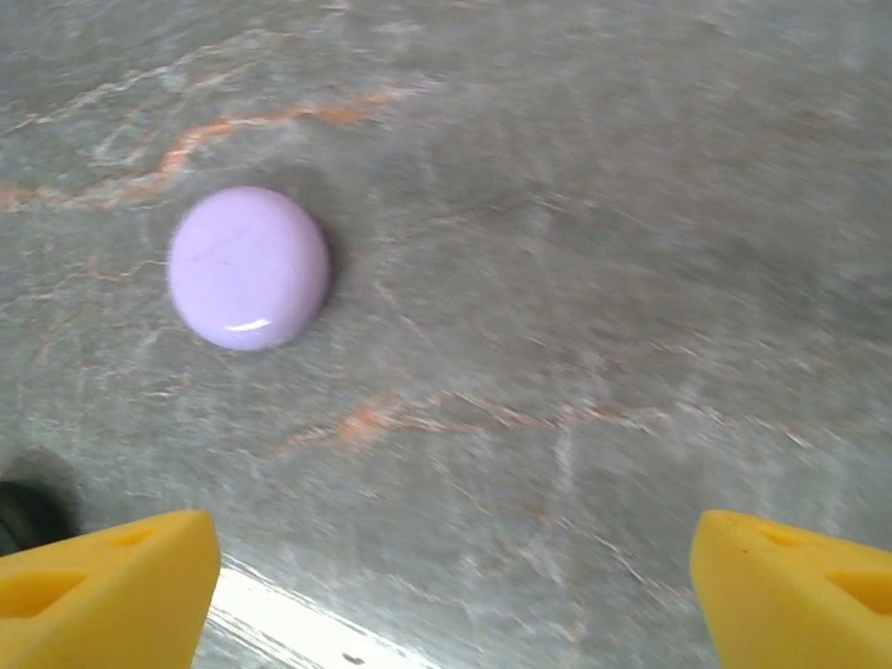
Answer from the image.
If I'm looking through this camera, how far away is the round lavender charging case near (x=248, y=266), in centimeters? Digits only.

15.7

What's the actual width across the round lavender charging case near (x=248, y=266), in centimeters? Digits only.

4.9

